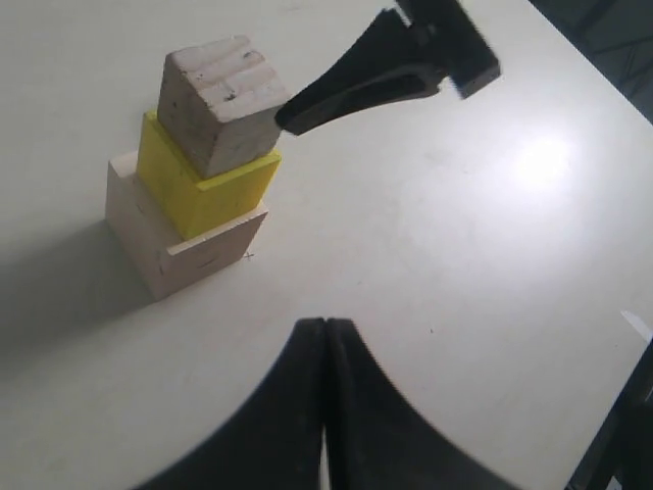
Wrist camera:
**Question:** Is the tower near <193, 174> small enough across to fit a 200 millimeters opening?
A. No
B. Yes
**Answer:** B.

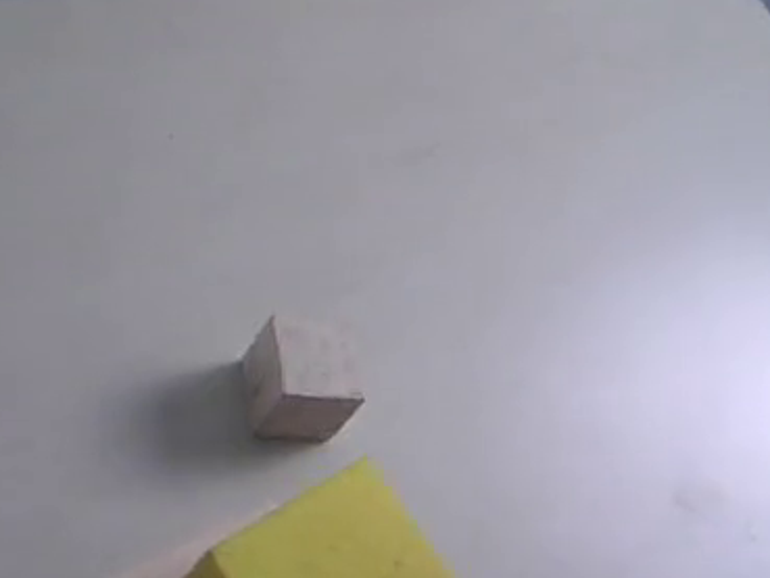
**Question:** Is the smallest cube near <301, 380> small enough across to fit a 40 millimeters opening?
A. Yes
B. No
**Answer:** B.

